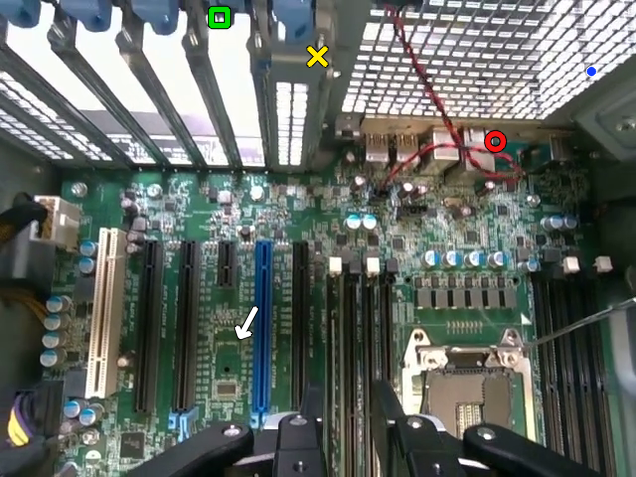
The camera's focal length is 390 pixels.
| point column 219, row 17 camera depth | 125 millimeters |
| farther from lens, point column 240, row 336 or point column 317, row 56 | point column 240, row 336 |
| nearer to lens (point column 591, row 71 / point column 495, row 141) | point column 591, row 71 |
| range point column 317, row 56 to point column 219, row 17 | 34 millimeters |
